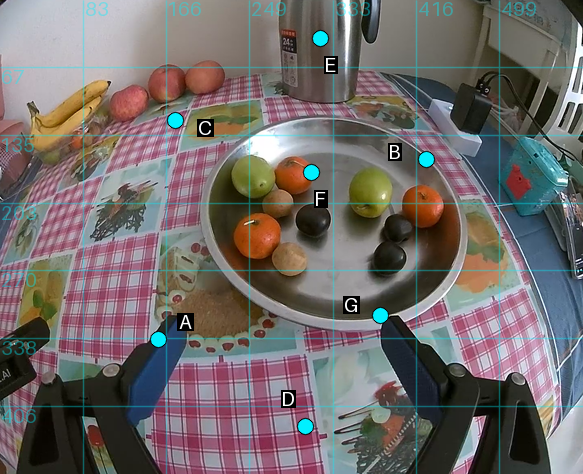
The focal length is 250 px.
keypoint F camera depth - 9 in
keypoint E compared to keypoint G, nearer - Keypoint G
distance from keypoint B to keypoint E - 9 in
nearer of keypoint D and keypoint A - Keypoint A
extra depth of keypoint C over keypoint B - 4 in
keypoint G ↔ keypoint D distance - 4 in
